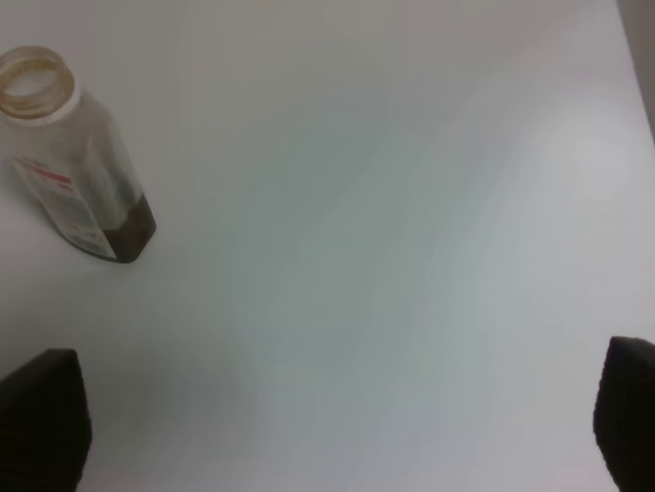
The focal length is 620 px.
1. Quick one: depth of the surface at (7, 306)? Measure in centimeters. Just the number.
39.1
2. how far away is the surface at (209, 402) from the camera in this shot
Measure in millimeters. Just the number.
377
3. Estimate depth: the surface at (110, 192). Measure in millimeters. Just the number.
351
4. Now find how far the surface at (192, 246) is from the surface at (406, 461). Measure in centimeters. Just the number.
19.8
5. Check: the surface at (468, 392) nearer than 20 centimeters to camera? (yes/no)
No.
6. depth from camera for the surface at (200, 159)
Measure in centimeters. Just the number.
46.6
